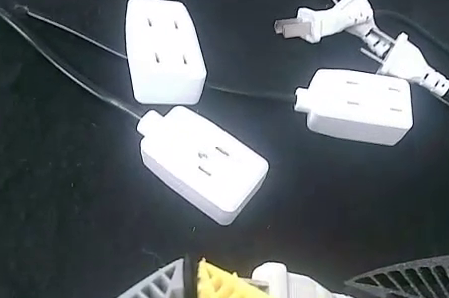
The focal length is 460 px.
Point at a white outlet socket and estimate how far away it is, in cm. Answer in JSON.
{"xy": [205, 164], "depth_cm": 18.3}
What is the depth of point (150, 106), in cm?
20.5
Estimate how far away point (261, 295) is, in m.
0.103
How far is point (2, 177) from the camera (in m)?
0.182
